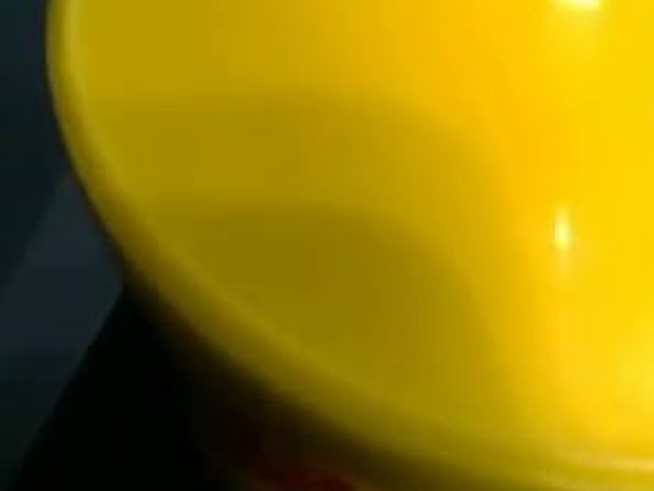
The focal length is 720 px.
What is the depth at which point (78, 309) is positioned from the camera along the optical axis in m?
0.249

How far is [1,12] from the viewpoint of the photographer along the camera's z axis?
31.9cm

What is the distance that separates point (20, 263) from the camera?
0.255m

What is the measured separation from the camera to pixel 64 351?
242mm

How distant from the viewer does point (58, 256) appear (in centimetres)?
25.9
